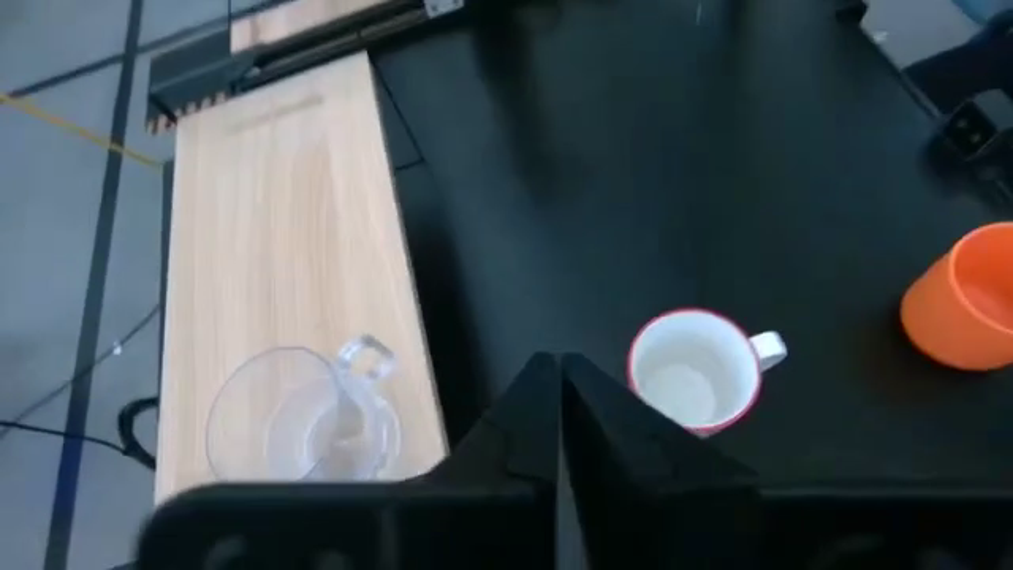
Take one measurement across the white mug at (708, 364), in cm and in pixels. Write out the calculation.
Actual size ≈ 8.2 cm
Edge pixels: (647, 324), (755, 396)
Size in the image = √((755 − 647)² + (396 − 324)²) = 130 px
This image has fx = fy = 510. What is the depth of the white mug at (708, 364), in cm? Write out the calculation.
Depth = focal length × actual size ÷ size in the image = 510 × 8.2 ÷ 130 = 32.2 cm
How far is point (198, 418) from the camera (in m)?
0.360
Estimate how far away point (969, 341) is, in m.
0.358
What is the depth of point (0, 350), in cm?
165.1
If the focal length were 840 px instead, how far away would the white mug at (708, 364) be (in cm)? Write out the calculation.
Depth = focal length × actual size ÷ size in the image = 840 × 8.2 ÷ 130 = 53.0 cm
